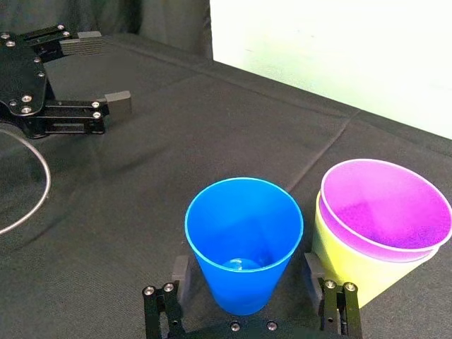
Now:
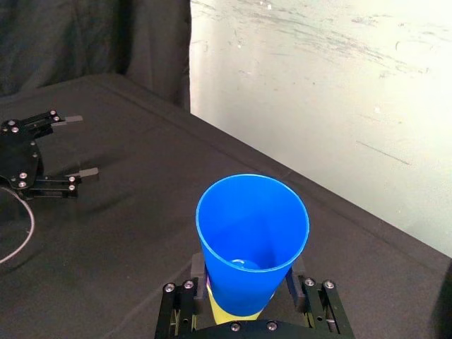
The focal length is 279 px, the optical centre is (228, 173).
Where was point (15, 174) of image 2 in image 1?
[15, 96]
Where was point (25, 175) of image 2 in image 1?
[29, 98]
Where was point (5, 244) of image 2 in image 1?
[17, 211]
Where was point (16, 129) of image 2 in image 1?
[12, 43]
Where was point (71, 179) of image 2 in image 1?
[95, 105]
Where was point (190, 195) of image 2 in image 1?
[241, 144]
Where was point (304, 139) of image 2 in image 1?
[348, 91]
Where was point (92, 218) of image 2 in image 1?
[122, 176]
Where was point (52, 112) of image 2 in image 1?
[60, 27]
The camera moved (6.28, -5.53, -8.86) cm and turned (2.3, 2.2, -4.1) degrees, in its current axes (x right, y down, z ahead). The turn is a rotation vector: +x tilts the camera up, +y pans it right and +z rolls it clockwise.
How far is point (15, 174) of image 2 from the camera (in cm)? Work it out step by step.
Match in image 1: (15, 96)
Lens distortion: small
Corrected for the turn = (15, 96) rotated by (-2.3, -2.2, 4.1) degrees = (6, 90)
Parallax in y = 90 - 174 = -84 px
Pixels from centre = 90 - 173 = -83 px
Depth = (focal length × move down - pixels from centre × move ahead) / parallax = (279 × (-5.53) - (-83) × (-8.86)) / (-84) = (-1542.87 - 735.38) / (-84) = -2278.25 / (-84) = 27.1 cm
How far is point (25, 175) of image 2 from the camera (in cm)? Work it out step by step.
Match in image 1: (29, 98)
Lens distortion: small
Corrected for the turn = (29, 98) rotated by (-2.3, -2.2, 4.1) degrees = (20, 93)
Parallax in y = 93 - 175 = -82 px
Pixels from centre = 93 - 173 = -80 px
Depth = (focal length × move down - pixels from centre × move ahead) / parallax = (279 × (-5.53) - (-80) × (-8.86)) / (-82) = (-1542.87 - 708.8) / (-82) = -2251.67 / (-82) = 27.5 cm
